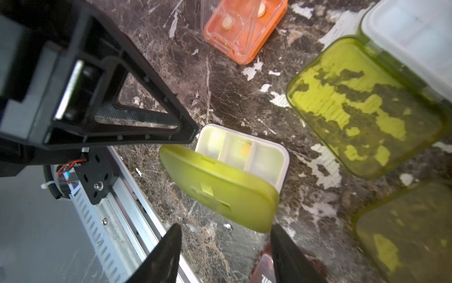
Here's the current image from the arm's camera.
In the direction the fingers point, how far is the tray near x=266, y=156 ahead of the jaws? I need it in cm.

Still 6.3 centimeters.

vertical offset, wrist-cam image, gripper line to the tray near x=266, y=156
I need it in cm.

Looks like 1.1 centimeters up.

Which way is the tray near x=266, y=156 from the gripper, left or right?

My answer: right.

